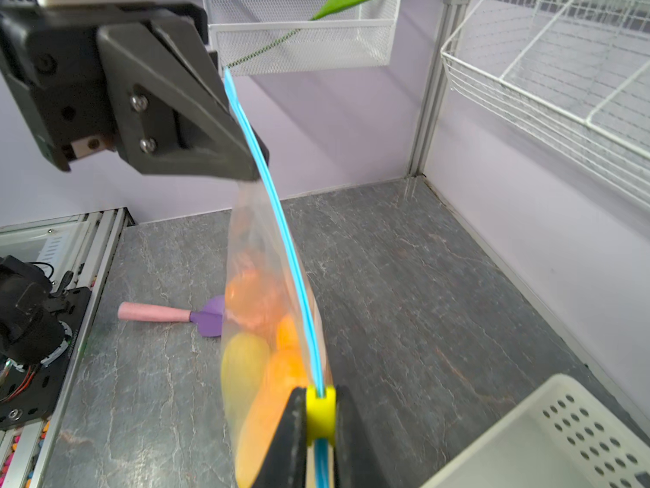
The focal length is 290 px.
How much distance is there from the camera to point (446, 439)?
0.360 m

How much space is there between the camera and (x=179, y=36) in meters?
0.132

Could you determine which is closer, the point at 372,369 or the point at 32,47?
the point at 32,47

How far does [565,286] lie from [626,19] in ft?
1.076

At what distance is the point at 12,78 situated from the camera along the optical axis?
0.114 m

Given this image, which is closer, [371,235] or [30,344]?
[30,344]

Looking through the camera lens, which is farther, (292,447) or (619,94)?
(619,94)

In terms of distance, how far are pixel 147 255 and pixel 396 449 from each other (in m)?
0.531

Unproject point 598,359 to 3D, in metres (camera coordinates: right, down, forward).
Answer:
(0.398, 0.158, 0.436)

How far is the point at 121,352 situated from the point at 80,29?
0.442 m

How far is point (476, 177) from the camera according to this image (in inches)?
24.00

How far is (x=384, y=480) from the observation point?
6.5 cm

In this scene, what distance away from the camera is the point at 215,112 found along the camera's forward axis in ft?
0.416

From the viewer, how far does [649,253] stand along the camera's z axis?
1.197 ft

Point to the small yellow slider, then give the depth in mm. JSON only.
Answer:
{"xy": [320, 417], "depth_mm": 79}

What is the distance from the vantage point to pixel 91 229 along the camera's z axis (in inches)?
23.94

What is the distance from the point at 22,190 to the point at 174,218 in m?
0.282

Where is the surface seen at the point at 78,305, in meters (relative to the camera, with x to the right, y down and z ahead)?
(-0.412, 0.096, 0.472)
